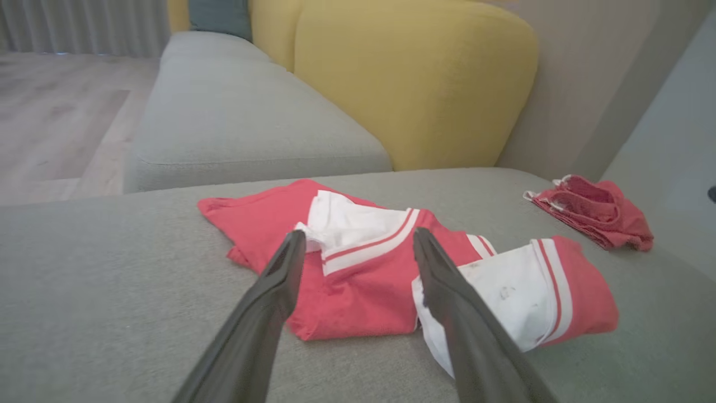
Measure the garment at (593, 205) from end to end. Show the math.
Physical size ≈ 17.5 cm
Edge pixels: (554, 180), (652, 243)
Size in the image = √((652 - 554)² + (243 - 180)²) = 117 px
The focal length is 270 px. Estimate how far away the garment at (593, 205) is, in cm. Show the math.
Distance = focal length × physical size / size in the image = 270 × 17.5 / 117 = 40.4 cm
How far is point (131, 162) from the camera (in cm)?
47.4
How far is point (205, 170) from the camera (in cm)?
48.5
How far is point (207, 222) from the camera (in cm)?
29.0
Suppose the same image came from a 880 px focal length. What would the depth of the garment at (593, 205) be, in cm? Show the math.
Distance = focal length × physical size / size in the image = 880 × 17.5 / 117 = 131.6 cm
